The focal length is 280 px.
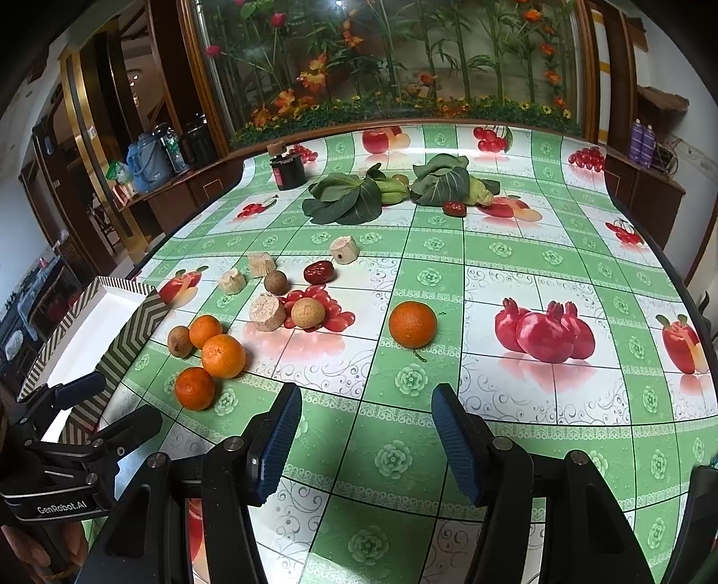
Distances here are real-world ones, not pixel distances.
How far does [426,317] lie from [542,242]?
0.628 feet

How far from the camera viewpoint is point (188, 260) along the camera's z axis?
33.9 centimetres

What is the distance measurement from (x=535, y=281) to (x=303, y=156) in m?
0.502

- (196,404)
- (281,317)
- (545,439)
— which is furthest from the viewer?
(281,317)

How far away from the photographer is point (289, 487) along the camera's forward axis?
13.3cm

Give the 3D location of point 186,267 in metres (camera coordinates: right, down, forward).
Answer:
(-0.244, -0.073, 0.326)

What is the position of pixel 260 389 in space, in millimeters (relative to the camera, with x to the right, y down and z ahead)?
(-71, 49, 182)

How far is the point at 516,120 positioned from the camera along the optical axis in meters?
0.810

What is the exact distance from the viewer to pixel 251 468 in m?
0.066

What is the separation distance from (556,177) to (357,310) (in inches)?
16.86

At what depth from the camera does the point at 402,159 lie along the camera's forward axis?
1.412 ft

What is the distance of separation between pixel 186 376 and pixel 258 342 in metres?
0.065

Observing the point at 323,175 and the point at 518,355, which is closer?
the point at 518,355

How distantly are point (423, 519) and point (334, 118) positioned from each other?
4.392 ft

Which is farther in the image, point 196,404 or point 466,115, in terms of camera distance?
point 466,115

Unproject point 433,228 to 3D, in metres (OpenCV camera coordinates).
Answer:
(0.078, -0.099, 0.282)

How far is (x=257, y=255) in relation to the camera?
27.0cm

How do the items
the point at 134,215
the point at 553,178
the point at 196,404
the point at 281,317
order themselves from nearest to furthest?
the point at 196,404
the point at 281,317
the point at 553,178
the point at 134,215

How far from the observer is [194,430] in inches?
6.44

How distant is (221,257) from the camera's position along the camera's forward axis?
0.320 meters

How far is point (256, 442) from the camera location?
2.96 inches

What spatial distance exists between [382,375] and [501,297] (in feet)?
0.381
